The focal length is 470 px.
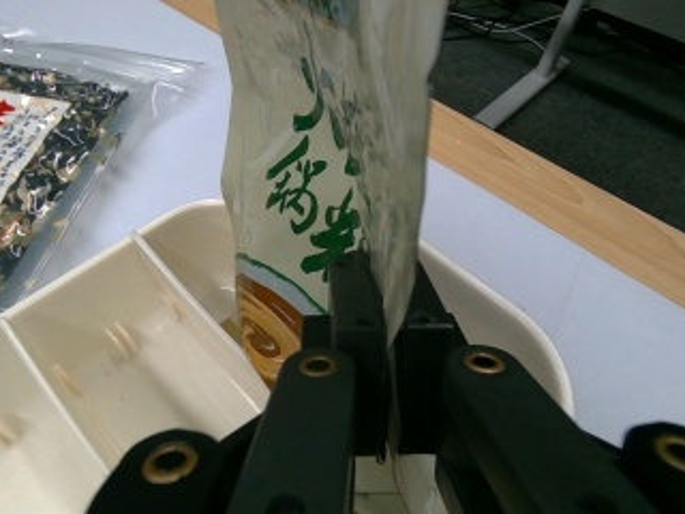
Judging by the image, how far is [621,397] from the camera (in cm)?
20.6

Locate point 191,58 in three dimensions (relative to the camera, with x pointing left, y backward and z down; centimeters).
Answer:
(10.5, -31.8, -13.7)

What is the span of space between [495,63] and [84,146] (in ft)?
5.174

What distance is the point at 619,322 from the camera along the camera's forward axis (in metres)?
0.229

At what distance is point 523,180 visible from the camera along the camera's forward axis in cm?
30.2

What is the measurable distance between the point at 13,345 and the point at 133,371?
0.047 metres

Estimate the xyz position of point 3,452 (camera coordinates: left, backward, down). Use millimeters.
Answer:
(121, -162, 70)

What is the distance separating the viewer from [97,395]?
0.178m

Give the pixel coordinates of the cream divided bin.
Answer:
(39, 386)

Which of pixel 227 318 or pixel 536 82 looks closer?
pixel 227 318

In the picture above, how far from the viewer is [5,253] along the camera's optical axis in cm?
20.2

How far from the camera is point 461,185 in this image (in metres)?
0.273

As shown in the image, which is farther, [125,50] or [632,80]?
[632,80]

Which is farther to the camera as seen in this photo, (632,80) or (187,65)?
(632,80)

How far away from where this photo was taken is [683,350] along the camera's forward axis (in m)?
0.224

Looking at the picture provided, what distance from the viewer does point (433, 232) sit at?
25.0 centimetres

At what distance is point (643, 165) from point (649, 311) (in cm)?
132.6

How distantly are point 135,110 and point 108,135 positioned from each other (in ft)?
0.080
